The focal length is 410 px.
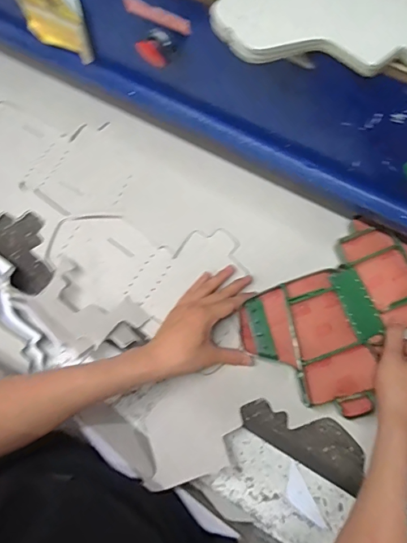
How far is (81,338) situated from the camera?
1.864 feet

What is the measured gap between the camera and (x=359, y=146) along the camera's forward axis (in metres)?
0.440

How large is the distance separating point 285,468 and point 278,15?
0.535 m

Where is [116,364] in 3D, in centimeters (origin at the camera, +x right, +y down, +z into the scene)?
(-9.9, 10.6, 52.4)

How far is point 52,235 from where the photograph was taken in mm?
652

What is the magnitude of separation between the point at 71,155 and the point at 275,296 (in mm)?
406

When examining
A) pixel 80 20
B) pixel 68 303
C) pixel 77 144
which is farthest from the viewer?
pixel 77 144

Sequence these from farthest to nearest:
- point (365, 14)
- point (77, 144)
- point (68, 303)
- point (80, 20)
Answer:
point (77, 144)
point (68, 303)
point (80, 20)
point (365, 14)

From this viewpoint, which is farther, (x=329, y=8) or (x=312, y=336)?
(x=312, y=336)

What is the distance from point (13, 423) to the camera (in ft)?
1.485

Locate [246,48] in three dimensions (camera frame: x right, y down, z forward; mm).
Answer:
(36, -189, 328)

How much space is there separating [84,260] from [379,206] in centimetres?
42.6

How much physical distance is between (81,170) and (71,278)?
180mm

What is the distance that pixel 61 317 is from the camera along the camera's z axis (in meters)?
0.584

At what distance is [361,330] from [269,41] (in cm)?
38.1

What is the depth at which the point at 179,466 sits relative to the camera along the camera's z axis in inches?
21.35

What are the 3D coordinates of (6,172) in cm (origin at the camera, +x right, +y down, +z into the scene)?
(-31.1, -16.3, 68.7)

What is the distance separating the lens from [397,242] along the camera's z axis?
0.546m

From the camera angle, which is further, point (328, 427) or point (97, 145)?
point (97, 145)

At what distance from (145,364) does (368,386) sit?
0.277 metres

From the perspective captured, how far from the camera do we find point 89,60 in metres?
0.581

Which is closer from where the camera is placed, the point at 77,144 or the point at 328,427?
the point at 328,427

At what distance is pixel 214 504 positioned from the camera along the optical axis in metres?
0.555
